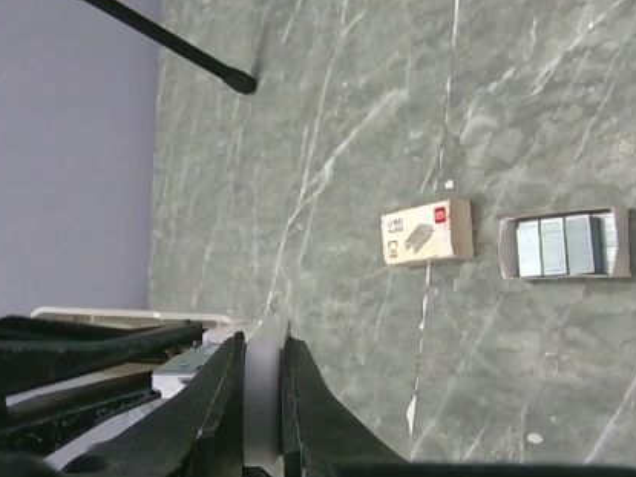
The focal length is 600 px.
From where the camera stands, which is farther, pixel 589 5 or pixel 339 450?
pixel 589 5

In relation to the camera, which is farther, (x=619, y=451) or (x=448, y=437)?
(x=448, y=437)

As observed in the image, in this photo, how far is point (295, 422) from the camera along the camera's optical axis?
9.0 centimetres

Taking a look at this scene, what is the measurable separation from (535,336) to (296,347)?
0.20m

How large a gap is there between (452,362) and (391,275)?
2.81 inches

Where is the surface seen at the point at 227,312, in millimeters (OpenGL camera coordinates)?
(-88, -72, -581)

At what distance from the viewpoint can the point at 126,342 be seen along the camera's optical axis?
196 mm

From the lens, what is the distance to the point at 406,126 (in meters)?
0.38

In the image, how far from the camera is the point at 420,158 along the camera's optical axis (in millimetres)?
368

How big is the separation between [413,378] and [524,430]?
81mm

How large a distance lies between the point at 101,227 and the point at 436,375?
0.56 metres

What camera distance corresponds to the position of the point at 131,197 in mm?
794

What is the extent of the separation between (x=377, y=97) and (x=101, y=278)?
0.52 metres

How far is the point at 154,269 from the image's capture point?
0.76 m

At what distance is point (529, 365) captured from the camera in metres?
0.30

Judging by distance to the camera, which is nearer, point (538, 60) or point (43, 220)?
point (538, 60)

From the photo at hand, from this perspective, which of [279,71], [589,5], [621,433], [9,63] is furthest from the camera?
[9,63]

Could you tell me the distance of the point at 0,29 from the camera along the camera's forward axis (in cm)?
69.5

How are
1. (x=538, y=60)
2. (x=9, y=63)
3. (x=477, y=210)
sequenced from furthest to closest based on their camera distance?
(x=9, y=63), (x=477, y=210), (x=538, y=60)

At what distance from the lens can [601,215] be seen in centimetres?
26.5

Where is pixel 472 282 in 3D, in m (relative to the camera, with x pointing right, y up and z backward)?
(0.084, -0.024, -0.331)

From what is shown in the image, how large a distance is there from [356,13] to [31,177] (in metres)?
0.49

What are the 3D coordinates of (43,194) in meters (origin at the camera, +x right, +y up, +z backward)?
(-0.341, 0.055, -0.734)
